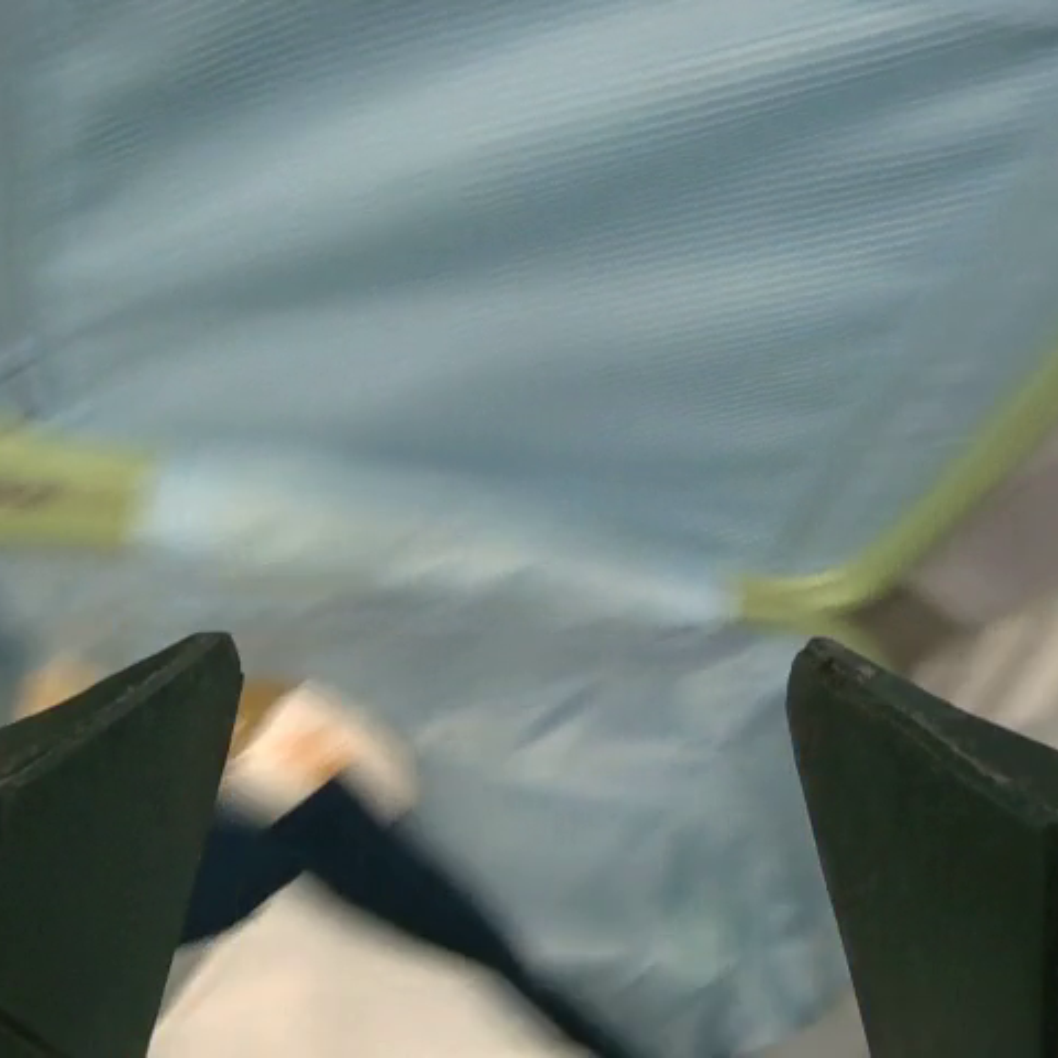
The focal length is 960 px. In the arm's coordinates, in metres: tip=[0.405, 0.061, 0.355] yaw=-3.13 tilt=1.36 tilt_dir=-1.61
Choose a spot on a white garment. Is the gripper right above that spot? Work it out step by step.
White garment: pixel (311, 986)
Going straight down, the gripper lands at: (368, 881)
Error right in the picture ≈ -0.019 m
Error up in the picture ≈ -0.038 m
Picture right, in the arm's axes = (cos(yaw), sin(yaw)) = (cos(-3.13), sin(-3.13)) = (-1.000, -0.012)
Picture up, in the arm's axes = (-sin(yaw), cos(yaw)) = (0.012, -1.000)
Move = error right · picture right + error up · picture up = -0.019 · (-1.000, -0.012) + (-0.038) · (0.012, -1.000) = (0.019, 0.038) m
Target = tip + move = (0.405, 0.061) + (0.019, 0.038) = (0.424, 0.099) m
Length of the move = √(0.019² + 0.038²) = 0.042 m
Lined up (within 0.02 m)? 0.042 ≥ 0.02, so no
